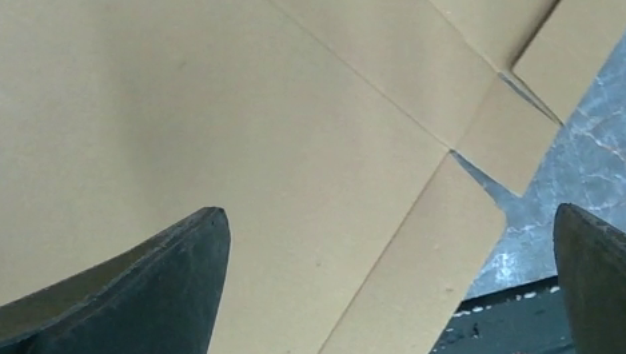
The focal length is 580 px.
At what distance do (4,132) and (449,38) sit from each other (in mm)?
229

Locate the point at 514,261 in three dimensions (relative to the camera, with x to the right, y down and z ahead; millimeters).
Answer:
(132, 55, 366)

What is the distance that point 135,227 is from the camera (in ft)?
0.968

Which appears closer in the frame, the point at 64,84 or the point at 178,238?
the point at 178,238

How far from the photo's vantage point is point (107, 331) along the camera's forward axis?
0.094 metres

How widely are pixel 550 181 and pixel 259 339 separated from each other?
0.682 feet

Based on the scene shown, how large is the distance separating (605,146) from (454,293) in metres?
0.149

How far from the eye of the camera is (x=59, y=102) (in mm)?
270

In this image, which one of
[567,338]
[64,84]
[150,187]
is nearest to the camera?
[64,84]

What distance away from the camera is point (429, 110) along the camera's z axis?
1.092ft

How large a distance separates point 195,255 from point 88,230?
0.176 m

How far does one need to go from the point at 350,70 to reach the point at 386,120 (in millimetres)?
36

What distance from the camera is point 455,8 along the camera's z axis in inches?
12.93

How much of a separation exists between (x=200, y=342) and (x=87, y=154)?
16.7 centimetres

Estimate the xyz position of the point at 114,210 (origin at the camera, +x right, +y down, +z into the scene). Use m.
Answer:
(-0.092, 0.015, 0.288)

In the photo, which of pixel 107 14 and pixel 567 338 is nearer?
pixel 107 14

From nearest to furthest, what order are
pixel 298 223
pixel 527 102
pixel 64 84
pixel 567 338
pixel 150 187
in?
pixel 64 84 < pixel 150 187 < pixel 298 223 < pixel 527 102 < pixel 567 338

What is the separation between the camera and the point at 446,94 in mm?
335

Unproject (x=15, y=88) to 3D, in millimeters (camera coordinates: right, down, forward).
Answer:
(-126, -38, 265)

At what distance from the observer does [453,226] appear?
34.9 cm

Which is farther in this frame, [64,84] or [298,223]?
[298,223]

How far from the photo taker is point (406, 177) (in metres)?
0.335

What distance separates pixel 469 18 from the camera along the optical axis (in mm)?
332
